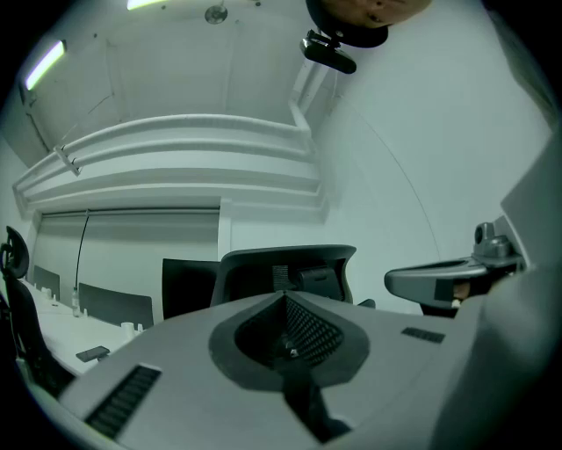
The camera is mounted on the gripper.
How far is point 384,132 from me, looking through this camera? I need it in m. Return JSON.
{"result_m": 0.765}

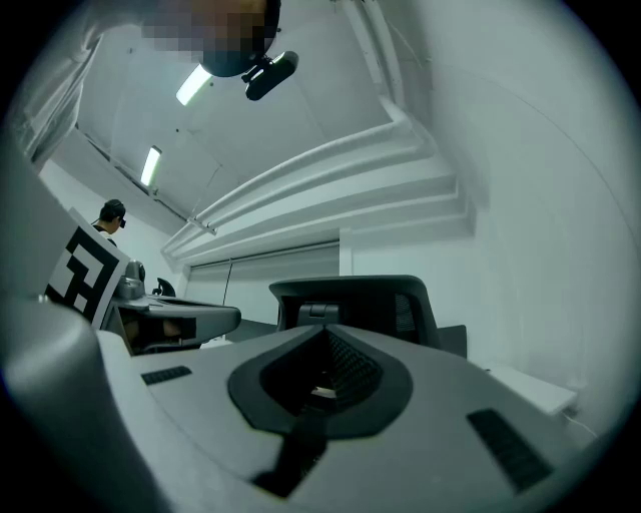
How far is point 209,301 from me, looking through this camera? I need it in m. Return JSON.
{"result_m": 1.926}

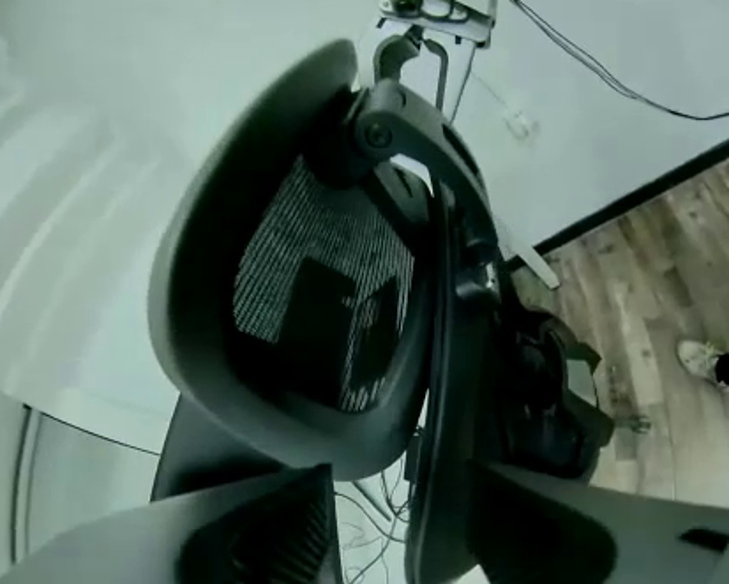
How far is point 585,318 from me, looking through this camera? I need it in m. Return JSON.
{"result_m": 0.916}

